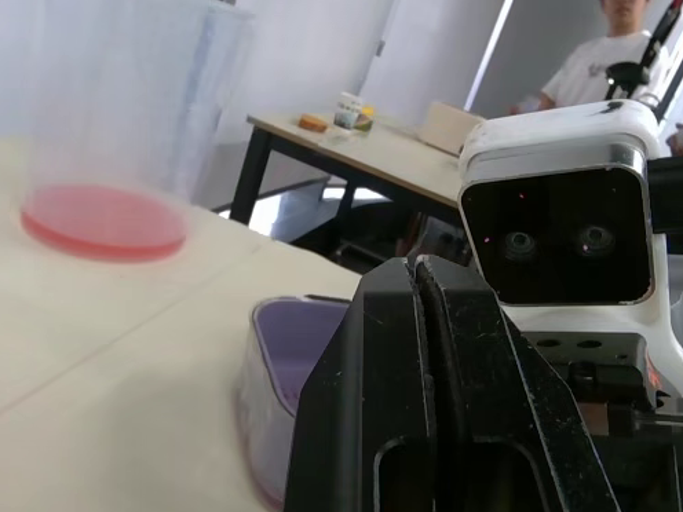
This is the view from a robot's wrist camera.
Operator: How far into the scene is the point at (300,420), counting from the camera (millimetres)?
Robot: Looks like 64 millimetres.
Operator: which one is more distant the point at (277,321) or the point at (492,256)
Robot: I think the point at (277,321).
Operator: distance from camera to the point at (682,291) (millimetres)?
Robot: Estimated at 219 millimetres.
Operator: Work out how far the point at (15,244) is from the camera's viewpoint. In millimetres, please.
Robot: Roughly 522 millimetres from the viewpoint.
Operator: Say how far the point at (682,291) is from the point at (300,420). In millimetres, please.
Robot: Around 213 millimetres.
